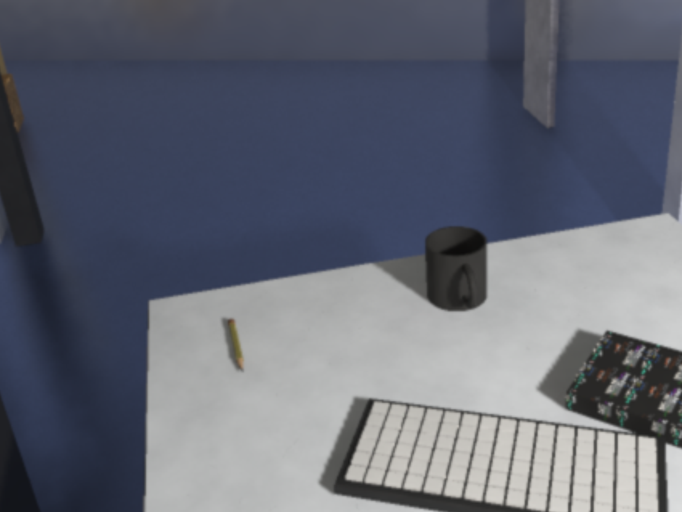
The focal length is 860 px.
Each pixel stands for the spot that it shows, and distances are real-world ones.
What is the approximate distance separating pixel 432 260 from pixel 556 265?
0.20 meters

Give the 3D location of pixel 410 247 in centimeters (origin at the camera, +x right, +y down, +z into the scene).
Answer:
(21.6, -2.5, 267.6)

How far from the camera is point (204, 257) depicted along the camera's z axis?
2.73 meters

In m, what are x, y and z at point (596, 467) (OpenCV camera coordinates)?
(0.239, 0.199, 0.810)

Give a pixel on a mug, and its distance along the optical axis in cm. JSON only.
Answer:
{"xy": [456, 272], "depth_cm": 104.7}

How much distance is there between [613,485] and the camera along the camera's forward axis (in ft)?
2.60

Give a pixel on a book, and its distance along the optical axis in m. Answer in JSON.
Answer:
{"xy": [674, 397], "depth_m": 0.874}

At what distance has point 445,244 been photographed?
111.0 cm

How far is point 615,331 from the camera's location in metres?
1.01

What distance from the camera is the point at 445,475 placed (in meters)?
0.82

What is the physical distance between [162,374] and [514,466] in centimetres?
42.6

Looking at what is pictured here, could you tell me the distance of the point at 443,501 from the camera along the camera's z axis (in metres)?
0.80

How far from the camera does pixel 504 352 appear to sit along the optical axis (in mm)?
998

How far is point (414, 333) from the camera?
1045 millimetres

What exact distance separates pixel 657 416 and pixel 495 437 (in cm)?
16.1

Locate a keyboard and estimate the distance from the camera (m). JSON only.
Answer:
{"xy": [511, 471], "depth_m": 0.820}

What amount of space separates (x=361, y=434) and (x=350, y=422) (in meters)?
0.04
